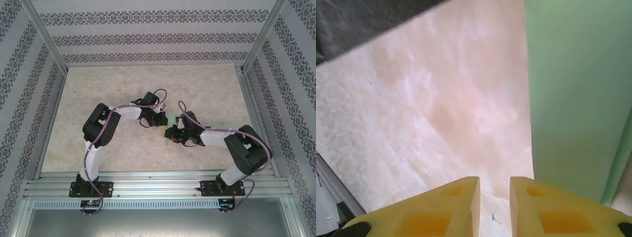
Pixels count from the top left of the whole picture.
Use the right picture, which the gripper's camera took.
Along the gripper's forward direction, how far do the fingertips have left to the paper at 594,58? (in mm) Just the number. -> 13
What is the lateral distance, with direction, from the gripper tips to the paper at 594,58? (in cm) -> right 2.9
